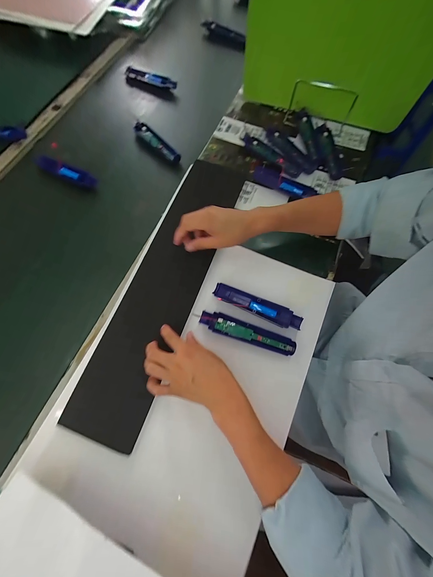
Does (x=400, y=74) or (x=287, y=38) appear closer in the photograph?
(x=287, y=38)

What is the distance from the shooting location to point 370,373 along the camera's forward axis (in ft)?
1.058

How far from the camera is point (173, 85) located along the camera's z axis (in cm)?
65.5

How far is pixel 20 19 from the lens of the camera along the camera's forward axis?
71.1 cm

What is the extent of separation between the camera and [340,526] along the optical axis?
26.0 cm

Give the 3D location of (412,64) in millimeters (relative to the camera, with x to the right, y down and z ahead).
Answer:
(364, -416, 424)

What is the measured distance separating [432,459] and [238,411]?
0.644 feet

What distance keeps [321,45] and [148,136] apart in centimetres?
41.6

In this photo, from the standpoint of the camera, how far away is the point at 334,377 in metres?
0.420

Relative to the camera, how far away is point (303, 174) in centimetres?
53.9

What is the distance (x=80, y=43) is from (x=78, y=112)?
258mm

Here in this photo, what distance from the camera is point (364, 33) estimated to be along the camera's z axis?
12.74 inches

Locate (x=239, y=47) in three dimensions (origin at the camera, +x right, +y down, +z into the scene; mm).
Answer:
(77, -798, 753)

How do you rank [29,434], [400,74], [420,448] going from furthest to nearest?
[400,74], [29,434], [420,448]

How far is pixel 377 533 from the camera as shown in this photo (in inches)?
9.42

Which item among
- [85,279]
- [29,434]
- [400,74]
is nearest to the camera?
[29,434]

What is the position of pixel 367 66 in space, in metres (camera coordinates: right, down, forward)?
(0.266, -0.391, 0.401)

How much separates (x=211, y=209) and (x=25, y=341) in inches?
22.68

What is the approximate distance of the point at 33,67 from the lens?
0.780 meters

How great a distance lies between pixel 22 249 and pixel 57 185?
0.580 feet

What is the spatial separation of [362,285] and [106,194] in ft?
3.746

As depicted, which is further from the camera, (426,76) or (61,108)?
(61,108)

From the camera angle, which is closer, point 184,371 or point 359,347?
point 184,371
